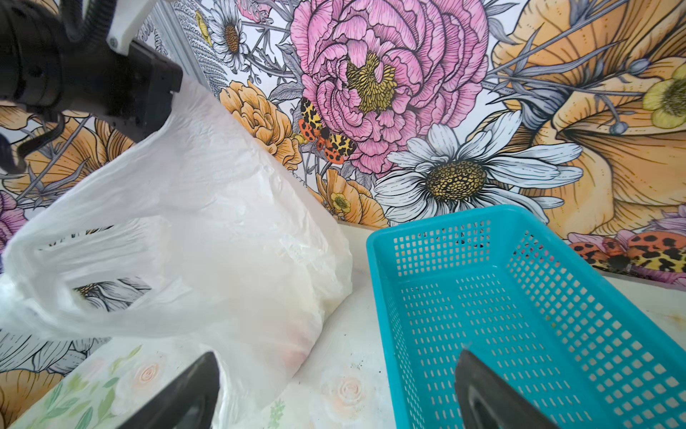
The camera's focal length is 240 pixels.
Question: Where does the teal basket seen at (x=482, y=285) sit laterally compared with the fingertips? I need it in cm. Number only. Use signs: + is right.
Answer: 25.3

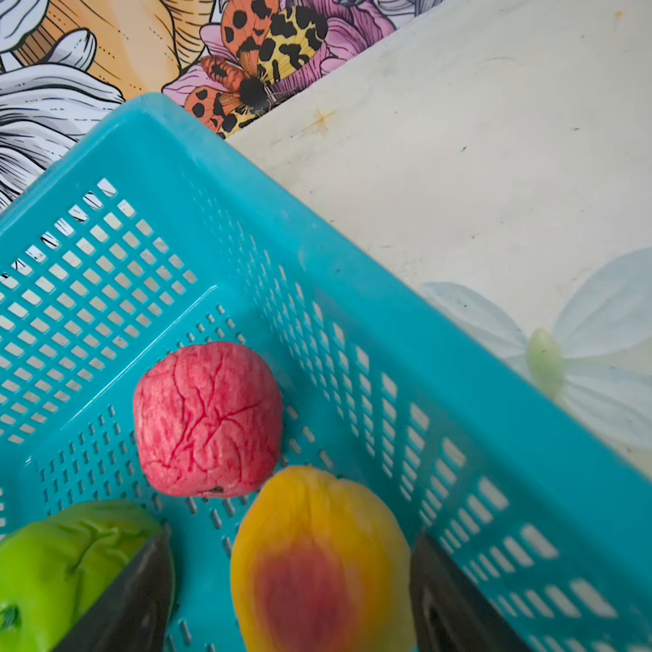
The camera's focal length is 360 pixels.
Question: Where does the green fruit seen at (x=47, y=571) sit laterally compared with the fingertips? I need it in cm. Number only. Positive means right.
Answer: -9.1

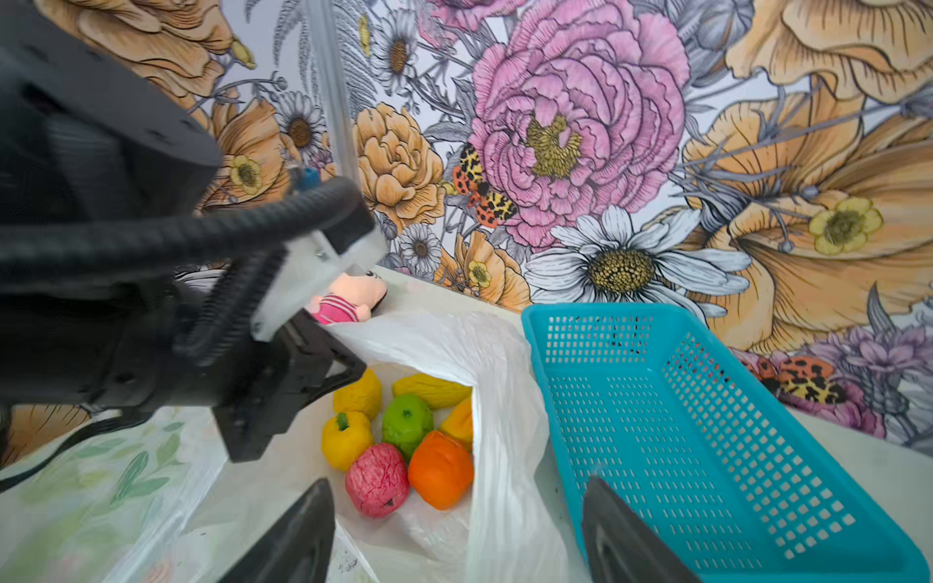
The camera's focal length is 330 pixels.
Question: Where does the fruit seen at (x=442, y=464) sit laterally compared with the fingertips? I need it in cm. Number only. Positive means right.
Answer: -1.9

